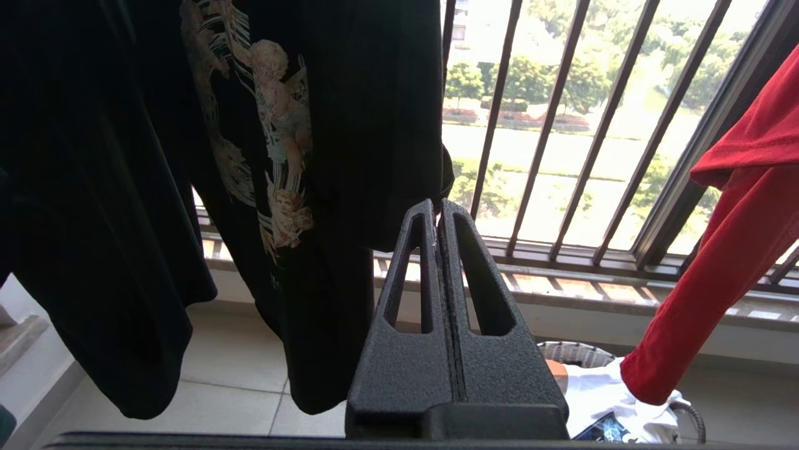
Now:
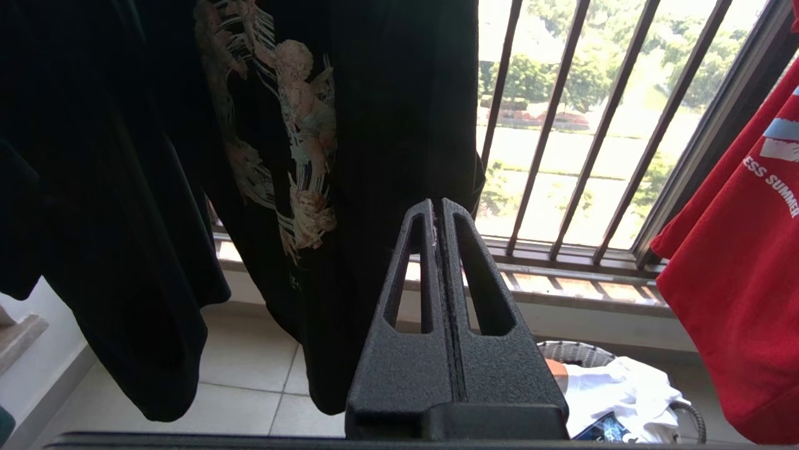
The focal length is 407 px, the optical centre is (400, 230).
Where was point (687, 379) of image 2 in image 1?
[688, 381]
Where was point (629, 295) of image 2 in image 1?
[629, 296]
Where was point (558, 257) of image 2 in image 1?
[558, 258]
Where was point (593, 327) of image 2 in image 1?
[593, 328]
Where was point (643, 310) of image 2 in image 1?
[643, 310]
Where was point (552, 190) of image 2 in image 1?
[552, 191]
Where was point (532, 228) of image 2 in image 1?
[531, 229]
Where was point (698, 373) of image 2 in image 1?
[698, 374]
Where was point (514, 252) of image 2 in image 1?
[514, 253]
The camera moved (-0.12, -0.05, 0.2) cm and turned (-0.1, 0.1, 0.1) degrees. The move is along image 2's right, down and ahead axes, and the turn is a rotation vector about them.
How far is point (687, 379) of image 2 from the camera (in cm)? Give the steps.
Same point in image 1: (688, 381)
Lens distortion: small
With the camera's turn undone = (688, 381) rotated by (0.1, -0.1, -0.1) degrees = (687, 380)
Disparity in y = 380 − 379 = 1 px, too small to triangulate
Estimated depth ≈ 130.3 cm
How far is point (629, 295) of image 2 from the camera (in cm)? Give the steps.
Same point in image 1: (629, 296)
Lens distortion: small
With the camera's turn undone = (629, 296) rotated by (0.1, -0.1, -0.1) degrees = (628, 295)
Disparity in x = 628 − 629 = -1 px, too small to triangulate
Estimated depth ≈ 123.2 cm
